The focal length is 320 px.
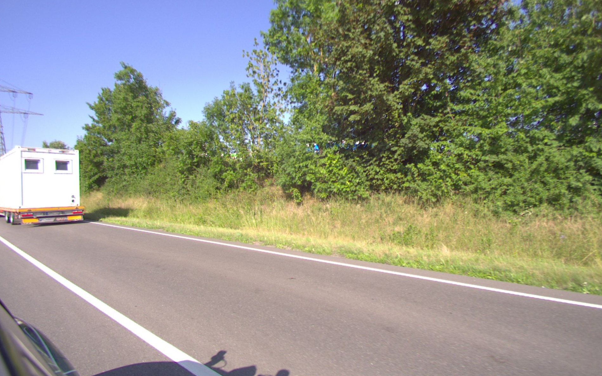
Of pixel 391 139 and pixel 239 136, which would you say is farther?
pixel 239 136

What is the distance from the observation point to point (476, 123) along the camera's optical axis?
10.3 m

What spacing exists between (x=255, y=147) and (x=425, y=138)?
9.66 m

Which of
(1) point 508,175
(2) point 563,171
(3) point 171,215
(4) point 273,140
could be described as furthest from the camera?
(4) point 273,140

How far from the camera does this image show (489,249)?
7.19 m

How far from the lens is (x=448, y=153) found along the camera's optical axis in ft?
31.9

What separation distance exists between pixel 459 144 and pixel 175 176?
16.3 m

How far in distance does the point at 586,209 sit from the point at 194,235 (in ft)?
35.8

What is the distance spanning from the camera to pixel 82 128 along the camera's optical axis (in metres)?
27.5

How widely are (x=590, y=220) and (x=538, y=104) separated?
117 inches

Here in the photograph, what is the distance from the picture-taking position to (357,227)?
33.1 ft

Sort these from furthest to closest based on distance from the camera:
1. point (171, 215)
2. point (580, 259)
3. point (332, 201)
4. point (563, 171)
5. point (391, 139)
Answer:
1. point (171, 215)
2. point (332, 201)
3. point (391, 139)
4. point (563, 171)
5. point (580, 259)

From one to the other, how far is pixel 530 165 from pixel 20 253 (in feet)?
44.8

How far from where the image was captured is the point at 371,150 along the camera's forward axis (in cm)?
1274

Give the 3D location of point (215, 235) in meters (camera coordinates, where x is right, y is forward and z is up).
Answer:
(-2.94, 10.78, -1.59)

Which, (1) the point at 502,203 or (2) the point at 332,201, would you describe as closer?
(1) the point at 502,203

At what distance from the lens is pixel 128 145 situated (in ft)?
79.0

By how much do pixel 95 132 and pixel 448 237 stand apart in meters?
29.7

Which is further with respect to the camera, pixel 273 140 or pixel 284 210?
pixel 273 140

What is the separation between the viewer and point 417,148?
33.0 ft

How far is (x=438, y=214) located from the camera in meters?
9.48

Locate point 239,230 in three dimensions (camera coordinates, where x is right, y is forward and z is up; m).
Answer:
(-2.42, 12.44, -1.63)

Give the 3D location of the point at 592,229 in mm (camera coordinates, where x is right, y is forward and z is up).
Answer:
(6339, 7022, -874)
